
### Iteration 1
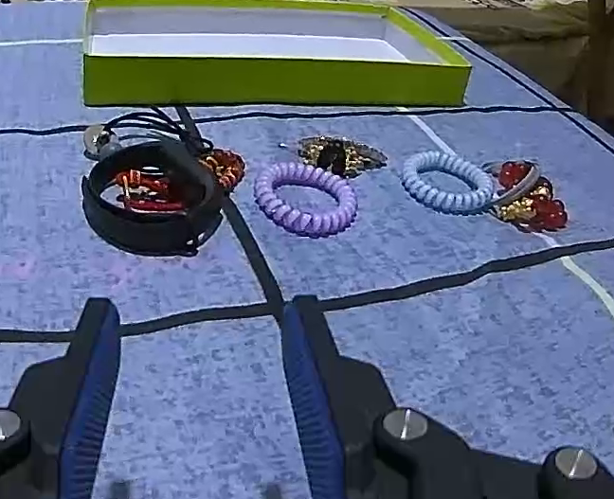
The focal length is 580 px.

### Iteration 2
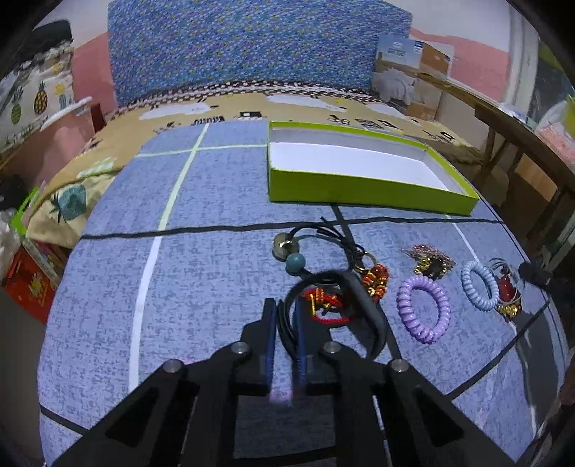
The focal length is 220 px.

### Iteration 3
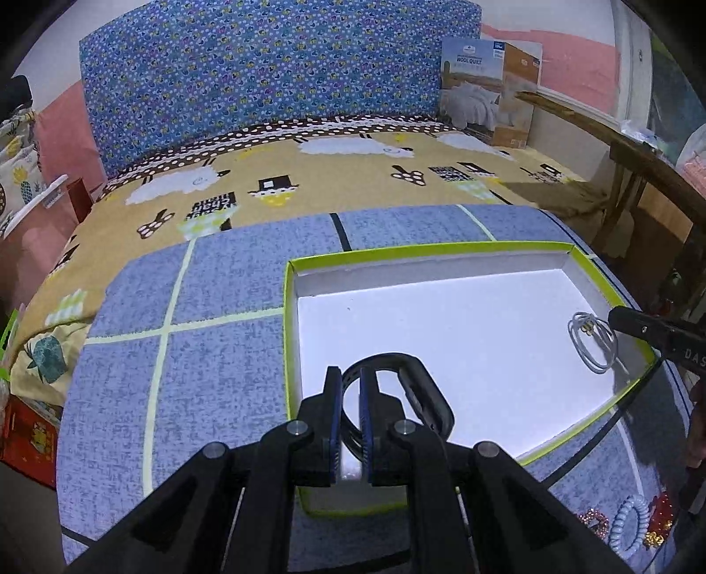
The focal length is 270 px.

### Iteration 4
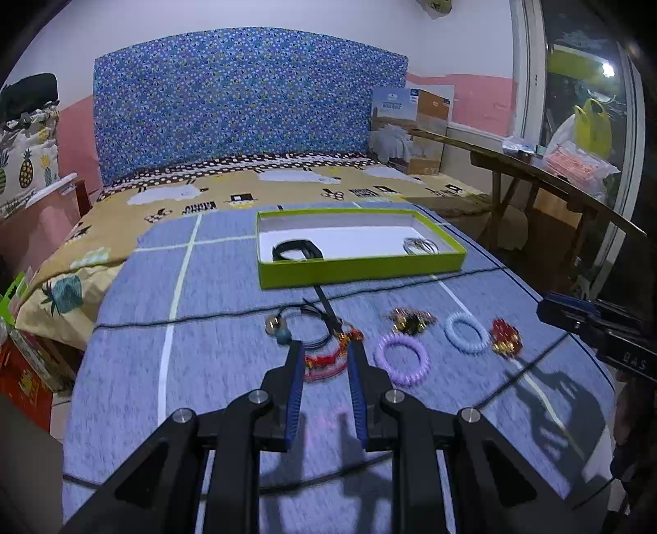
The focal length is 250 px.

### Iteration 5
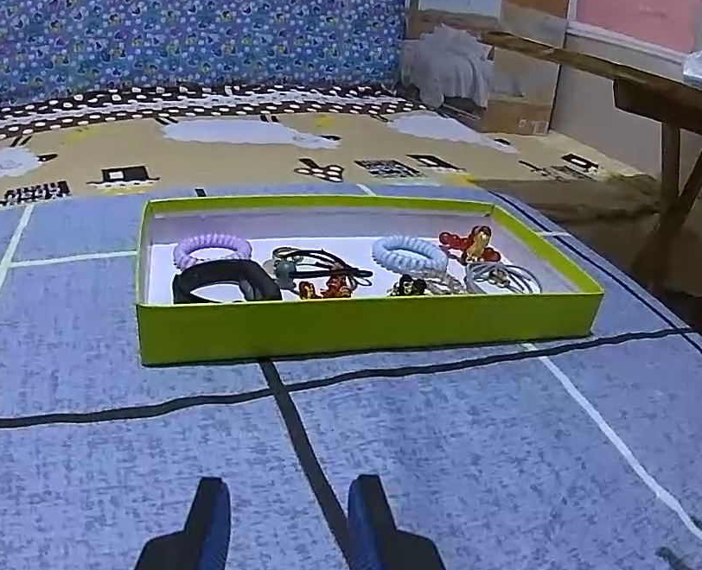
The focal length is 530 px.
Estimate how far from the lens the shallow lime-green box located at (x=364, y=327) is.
Roughly 10.5 inches.

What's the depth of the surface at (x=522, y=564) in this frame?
Roughly 6.6 inches.

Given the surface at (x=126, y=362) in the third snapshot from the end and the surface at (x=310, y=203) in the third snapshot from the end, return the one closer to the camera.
The surface at (x=126, y=362) in the third snapshot from the end.

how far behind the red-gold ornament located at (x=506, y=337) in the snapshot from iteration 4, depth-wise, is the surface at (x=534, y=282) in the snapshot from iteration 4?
Roughly 29.9 inches.

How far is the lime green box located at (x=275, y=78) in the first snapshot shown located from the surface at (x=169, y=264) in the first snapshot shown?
Roughly 7.1 inches.

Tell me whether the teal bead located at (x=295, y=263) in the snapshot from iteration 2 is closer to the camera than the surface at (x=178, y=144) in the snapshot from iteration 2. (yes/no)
Yes.

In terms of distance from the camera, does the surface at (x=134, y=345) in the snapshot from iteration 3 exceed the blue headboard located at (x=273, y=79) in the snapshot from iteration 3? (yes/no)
No.

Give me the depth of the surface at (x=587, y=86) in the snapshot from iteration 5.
Roughly 54.4 inches.

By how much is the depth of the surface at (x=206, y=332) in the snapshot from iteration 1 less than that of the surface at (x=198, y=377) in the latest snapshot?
1.3 inches.

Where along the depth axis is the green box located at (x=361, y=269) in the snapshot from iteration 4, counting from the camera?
Roughly 11.0 inches.

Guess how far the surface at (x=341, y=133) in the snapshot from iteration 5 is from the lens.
Roughly 43.5 inches.

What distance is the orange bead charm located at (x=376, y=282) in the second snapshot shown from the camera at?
Roughly 5.5 inches.

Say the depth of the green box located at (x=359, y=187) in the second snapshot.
Roughly 7.5 inches.

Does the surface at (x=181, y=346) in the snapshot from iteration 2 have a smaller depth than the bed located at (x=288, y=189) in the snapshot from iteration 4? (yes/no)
Yes.

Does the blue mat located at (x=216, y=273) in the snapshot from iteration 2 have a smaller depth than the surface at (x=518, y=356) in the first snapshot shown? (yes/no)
Yes.

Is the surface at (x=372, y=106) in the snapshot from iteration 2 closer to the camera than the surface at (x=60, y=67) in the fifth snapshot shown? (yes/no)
Yes.

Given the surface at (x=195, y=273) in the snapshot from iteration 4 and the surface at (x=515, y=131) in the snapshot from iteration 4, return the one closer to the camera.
The surface at (x=195, y=273) in the snapshot from iteration 4.

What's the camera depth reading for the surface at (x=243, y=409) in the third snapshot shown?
Roughly 5.5 inches.

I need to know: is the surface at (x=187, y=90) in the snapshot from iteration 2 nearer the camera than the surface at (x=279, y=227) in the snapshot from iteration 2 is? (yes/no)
No.

